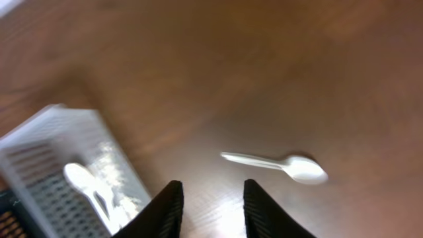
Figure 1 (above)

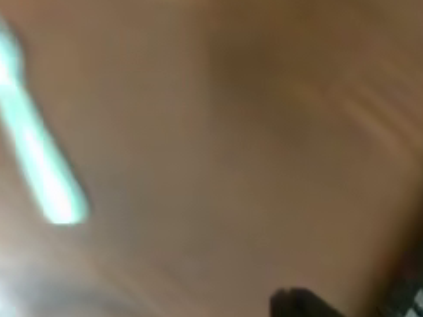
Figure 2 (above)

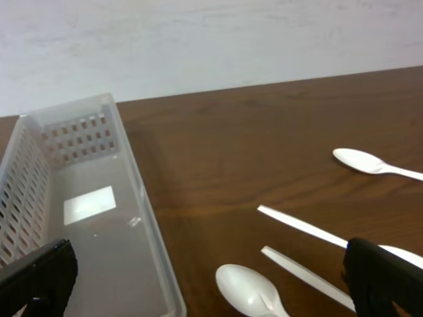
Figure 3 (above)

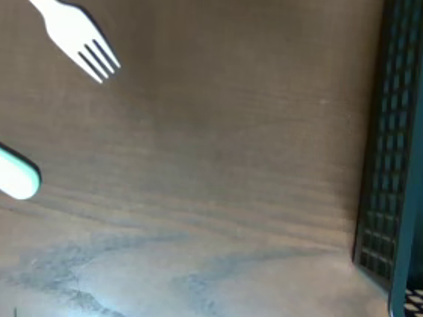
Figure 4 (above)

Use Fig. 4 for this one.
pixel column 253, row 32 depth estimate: 32.9 centimetres
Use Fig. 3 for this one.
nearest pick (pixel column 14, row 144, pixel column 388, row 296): pixel column 388, row 296
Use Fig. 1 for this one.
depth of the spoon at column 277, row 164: 37.0 centimetres
